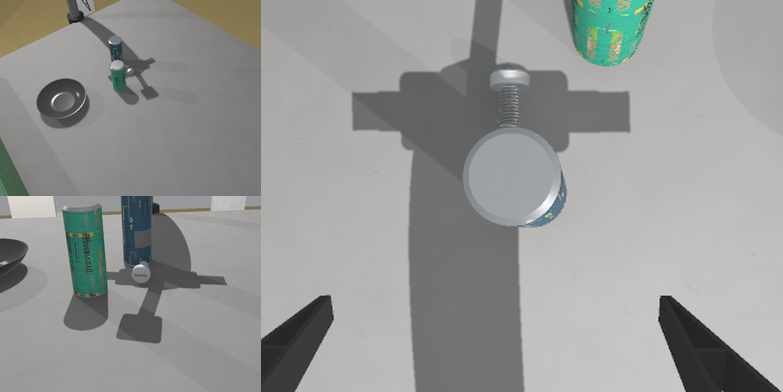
Which one is more distant from the lens: the can seen at x=515, y=178 or the surface at x=351, y=139? the surface at x=351, y=139
Estimate the distance from the camera to the bolt seen at x=509, y=94. approximately 39 centimetres
what is distance of the surface at x=563, y=62 to the camera approximately 41 centimetres
Using depth, how far is the surface at x=500, y=317 from the bolt seen at x=509, y=94? approximately 17 centimetres
Depth to the surface at x=681, y=57, please. approximately 40 centimetres
